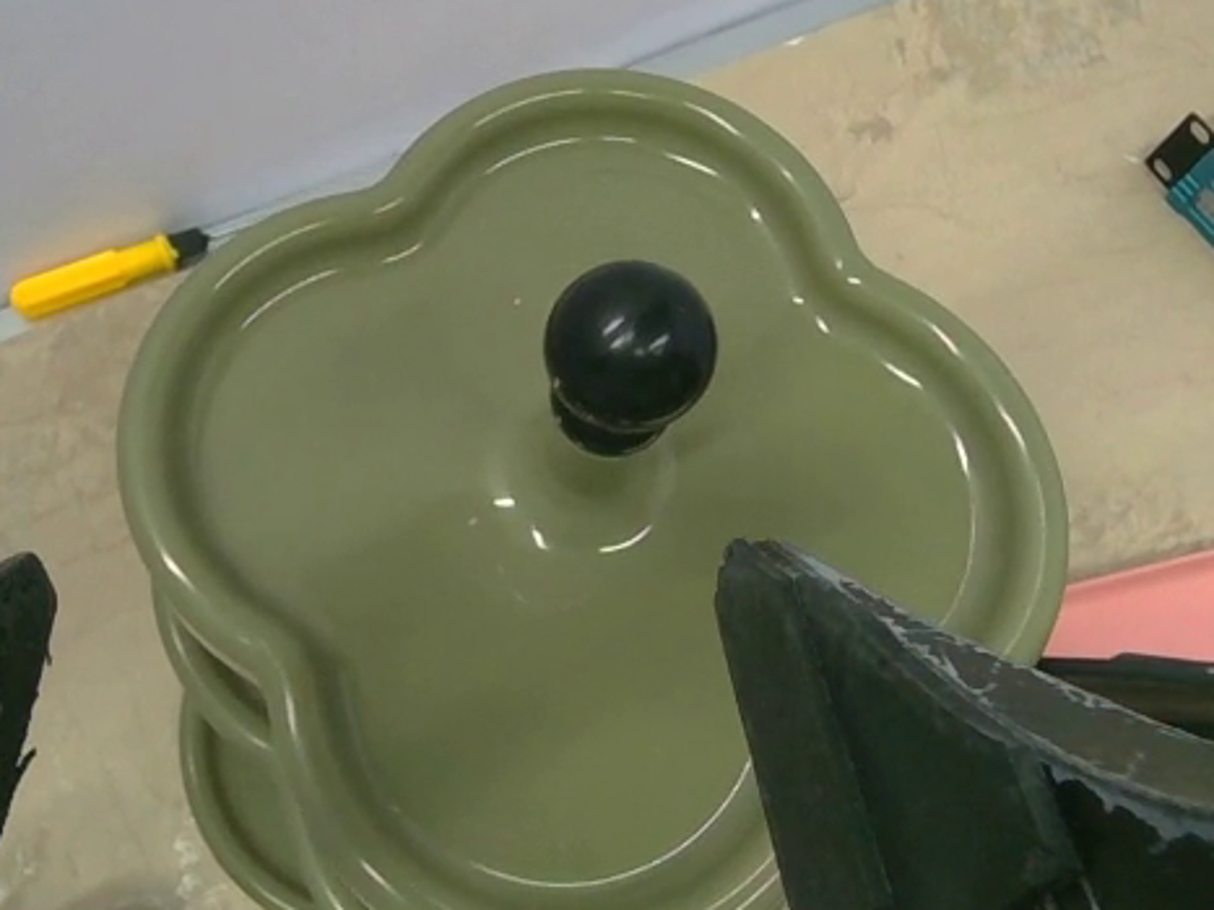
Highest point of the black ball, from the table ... 12.5 in
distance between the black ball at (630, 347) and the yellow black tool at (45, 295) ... 16.9 in
